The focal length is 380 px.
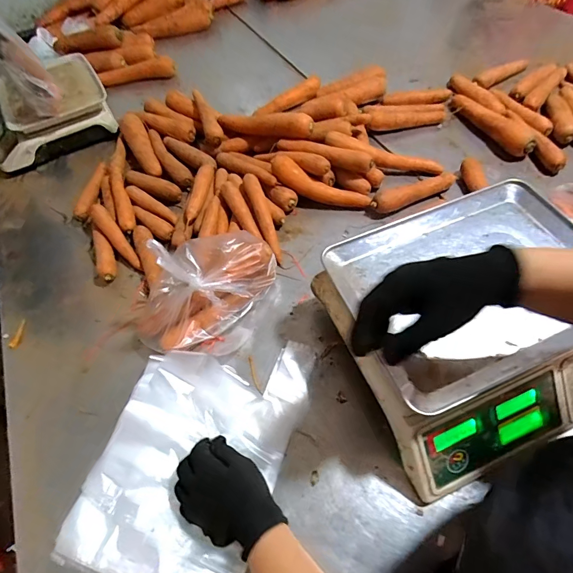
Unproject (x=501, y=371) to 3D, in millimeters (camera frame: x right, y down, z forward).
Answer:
(230, 92, 405)

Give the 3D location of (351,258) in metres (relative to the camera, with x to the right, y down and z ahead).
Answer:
(0.086, -0.037, 0.500)

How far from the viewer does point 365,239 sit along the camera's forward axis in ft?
1.67

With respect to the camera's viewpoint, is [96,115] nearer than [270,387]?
No

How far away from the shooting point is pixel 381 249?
0.51 metres

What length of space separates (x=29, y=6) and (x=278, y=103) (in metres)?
1.09

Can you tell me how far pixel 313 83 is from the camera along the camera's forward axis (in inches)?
36.00

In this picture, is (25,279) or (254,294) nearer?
(254,294)

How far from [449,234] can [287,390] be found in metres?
0.31

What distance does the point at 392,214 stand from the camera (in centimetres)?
69.5

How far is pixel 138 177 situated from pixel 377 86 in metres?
0.59

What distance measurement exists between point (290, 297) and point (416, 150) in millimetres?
468

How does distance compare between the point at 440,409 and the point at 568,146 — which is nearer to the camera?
the point at 440,409

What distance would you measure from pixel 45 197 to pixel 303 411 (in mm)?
724

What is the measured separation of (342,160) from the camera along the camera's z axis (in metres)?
0.72

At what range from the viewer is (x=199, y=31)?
124.4 cm

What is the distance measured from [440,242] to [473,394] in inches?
8.32

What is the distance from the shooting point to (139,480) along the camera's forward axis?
465 millimetres

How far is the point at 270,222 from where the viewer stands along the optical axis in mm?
678

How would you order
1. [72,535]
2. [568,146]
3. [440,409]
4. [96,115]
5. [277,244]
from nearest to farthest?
[440,409] → [72,535] → [277,244] → [568,146] → [96,115]

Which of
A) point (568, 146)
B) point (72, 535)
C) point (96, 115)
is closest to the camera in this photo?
point (72, 535)

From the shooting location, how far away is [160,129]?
873 mm

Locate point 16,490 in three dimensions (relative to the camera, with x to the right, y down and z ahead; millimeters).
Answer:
(-346, 262, 484)
